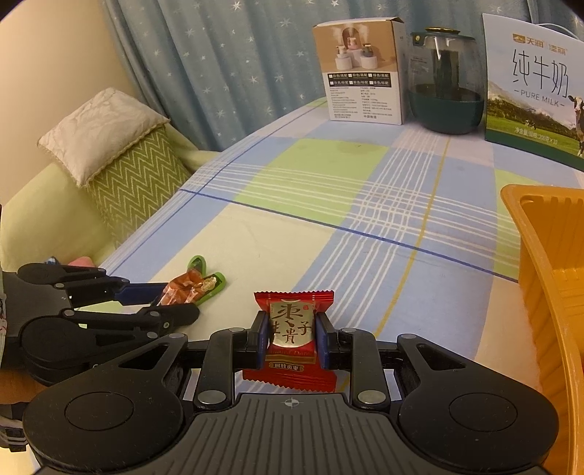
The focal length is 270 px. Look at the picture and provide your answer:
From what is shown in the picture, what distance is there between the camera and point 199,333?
0.21m

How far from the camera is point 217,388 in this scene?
6.1 cm

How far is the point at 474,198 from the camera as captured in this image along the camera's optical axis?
235 mm

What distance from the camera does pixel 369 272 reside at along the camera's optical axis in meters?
0.21

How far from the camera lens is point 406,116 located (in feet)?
1.30

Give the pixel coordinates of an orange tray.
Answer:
(544, 277)

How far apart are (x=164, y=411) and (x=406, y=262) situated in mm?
201

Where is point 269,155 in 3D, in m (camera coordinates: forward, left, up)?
(0.396, 0.032, 0.148)

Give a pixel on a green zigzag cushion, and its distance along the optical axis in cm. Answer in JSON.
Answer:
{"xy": [120, 160], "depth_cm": 81.4}

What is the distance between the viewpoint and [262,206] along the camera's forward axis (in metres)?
0.31

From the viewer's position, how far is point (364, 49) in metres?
0.33

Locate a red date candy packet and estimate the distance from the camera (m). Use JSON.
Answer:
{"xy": [291, 325], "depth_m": 0.132}

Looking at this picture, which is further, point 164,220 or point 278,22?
point 278,22

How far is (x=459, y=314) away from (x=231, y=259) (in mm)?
203

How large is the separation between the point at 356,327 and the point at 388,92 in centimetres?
37.2

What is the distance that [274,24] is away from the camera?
0.56 m

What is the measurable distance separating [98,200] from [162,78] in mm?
601

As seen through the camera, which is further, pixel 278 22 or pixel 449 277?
pixel 278 22

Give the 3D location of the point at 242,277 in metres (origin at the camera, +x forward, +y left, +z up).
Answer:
(0.240, 0.043, -0.021)
